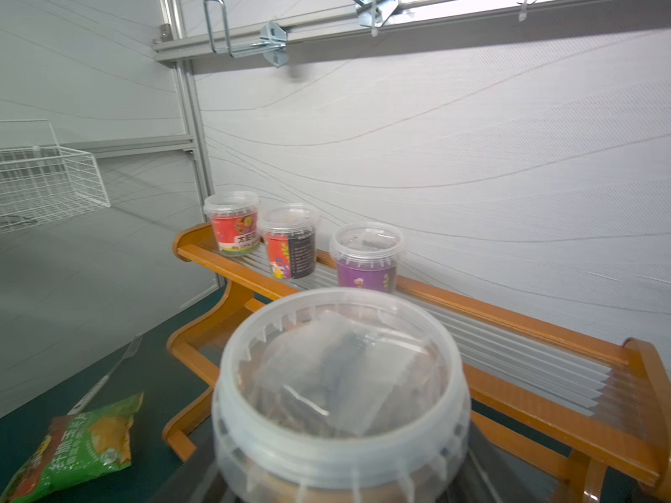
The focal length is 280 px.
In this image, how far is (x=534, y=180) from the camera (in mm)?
400

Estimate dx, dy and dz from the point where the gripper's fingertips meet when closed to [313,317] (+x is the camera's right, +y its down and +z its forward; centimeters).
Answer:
(-0.9, -2.6, 0.4)

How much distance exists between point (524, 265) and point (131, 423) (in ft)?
2.194

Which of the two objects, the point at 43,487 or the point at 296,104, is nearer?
the point at 43,487

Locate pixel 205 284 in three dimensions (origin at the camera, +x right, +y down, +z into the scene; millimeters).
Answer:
(-378, 89, 828)

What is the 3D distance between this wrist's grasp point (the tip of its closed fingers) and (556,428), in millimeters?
173

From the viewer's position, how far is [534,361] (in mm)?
233

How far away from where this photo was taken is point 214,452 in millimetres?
78

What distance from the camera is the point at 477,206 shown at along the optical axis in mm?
457

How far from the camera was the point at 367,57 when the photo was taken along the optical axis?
0.475 m

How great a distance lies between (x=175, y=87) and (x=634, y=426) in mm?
889

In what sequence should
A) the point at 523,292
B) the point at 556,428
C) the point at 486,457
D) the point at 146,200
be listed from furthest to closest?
1. the point at 146,200
2. the point at 523,292
3. the point at 556,428
4. the point at 486,457

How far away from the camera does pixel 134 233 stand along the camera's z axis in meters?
0.655

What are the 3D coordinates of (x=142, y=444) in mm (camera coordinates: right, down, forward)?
(-305, 284, 457)

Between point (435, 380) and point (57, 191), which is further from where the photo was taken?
point (57, 191)

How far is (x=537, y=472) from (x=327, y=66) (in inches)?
23.22

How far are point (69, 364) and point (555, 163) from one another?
94.3 centimetres

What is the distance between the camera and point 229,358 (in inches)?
3.00

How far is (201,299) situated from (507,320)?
75.8 centimetres

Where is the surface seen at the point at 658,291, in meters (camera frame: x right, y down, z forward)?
(0.420, 0.049, 0.362)

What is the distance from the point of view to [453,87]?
419 millimetres

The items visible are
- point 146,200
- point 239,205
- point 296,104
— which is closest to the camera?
point 239,205

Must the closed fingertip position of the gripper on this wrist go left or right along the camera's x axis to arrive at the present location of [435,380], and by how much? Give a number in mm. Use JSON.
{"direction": "right", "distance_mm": 26}

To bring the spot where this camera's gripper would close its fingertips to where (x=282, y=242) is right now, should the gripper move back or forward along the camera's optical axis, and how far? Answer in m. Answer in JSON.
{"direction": "forward", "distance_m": 0.205}

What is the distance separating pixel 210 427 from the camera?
8.8cm

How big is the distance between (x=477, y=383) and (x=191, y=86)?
80.5cm
